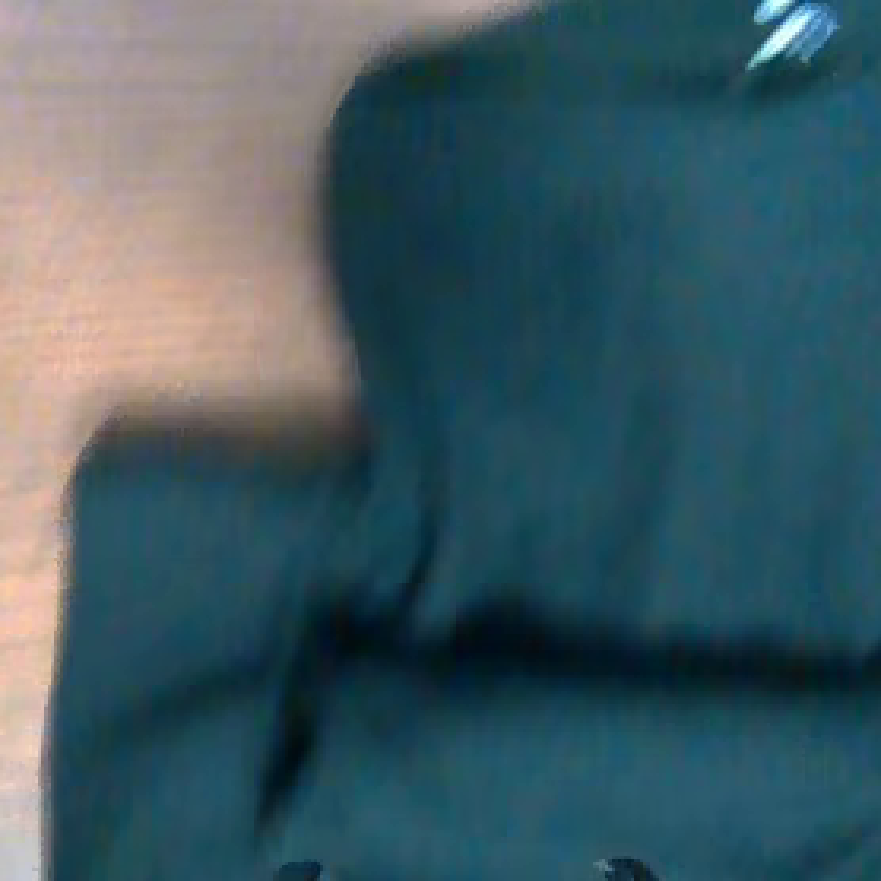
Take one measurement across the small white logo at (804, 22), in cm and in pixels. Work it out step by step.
True size ~ 2.5 cm
Endpoints: (755, 22), (835, 22)
Size in pixels = 835 - 755 = 80 px
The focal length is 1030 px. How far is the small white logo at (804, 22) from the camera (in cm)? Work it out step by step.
Depth = focal length * true size / size in pixels = 1030 * 2.5 / 80 = 32.2 cm
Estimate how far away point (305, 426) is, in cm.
30.0
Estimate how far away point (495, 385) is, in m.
0.307
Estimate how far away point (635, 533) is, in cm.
30.9
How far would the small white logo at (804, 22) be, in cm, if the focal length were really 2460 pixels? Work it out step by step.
Depth = focal length * true size / size in pixels = 2460 * 2.5 / 80 = 76.9 cm
